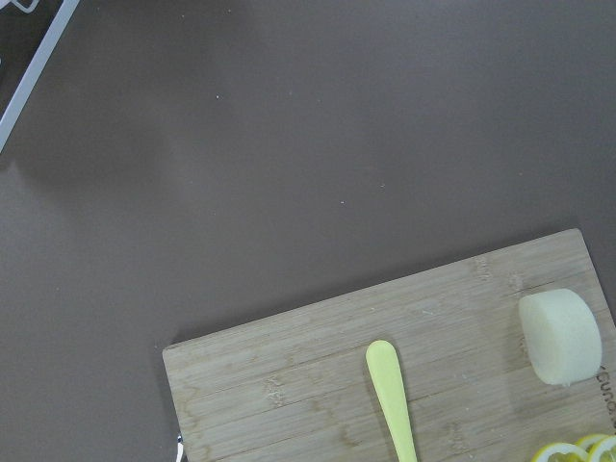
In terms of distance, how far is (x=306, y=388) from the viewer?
1.059 feet

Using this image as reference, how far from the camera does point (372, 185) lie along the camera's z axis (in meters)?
0.360

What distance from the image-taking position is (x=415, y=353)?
328mm

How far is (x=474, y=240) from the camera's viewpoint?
1.168 feet

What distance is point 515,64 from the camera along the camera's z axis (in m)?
0.378

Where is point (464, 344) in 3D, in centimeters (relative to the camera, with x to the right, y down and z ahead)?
(11.5, 8.1, 33.0)

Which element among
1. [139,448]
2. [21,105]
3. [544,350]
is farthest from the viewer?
[21,105]

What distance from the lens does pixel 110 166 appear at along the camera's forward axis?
0.358 meters

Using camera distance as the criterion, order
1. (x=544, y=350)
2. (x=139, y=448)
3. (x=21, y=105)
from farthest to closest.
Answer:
(x=21, y=105) → (x=139, y=448) → (x=544, y=350)

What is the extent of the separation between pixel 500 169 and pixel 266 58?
21.4 cm

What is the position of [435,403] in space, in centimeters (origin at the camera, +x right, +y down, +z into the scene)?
(9.2, 12.3, 32.3)

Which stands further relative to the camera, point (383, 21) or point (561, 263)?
point (383, 21)

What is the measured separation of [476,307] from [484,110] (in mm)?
163

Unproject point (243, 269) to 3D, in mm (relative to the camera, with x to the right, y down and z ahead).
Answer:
(-51, 28, 348)

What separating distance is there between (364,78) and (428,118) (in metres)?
0.063

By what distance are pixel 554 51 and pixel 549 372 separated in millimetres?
266

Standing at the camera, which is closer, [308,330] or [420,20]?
[308,330]

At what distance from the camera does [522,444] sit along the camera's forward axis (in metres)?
0.321

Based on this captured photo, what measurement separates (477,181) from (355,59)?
0.143 m

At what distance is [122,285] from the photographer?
34.5cm

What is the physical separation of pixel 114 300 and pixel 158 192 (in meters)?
0.090

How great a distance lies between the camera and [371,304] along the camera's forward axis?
33.3 cm
